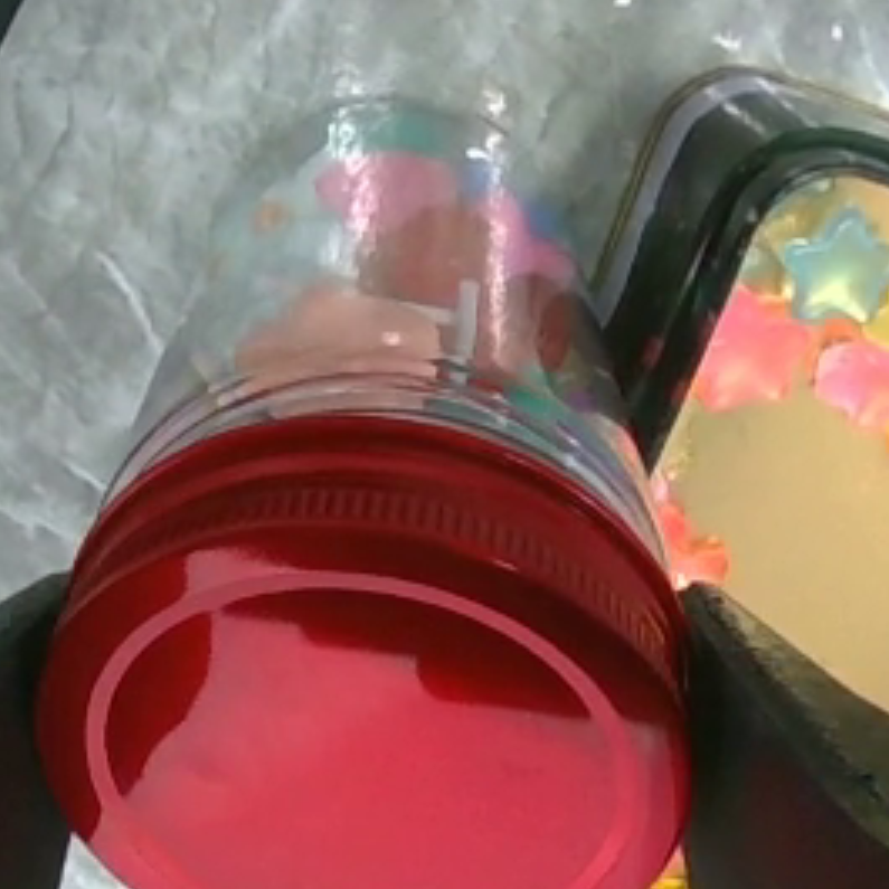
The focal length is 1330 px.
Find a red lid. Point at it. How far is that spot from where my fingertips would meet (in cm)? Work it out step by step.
Where the fingertips would meet: at (374, 611), depth ≈ 14.9 cm
Red lid: at (363, 722), depth ≈ 12.3 cm
Ahead = object depth − fingertip depth = 12.3 − 14.9 = -2.6 cm
Right of the fingertips ≈ 0.0 cm
Down from the fingertips ≈ 0.7 cm
Total distance = √(ahead² + right² + down²) = √((-2.6)² + 0.0² + 0.7²) = 2.7 cm
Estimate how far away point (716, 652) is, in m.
0.121
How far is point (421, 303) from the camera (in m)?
0.152
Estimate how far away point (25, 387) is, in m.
0.243
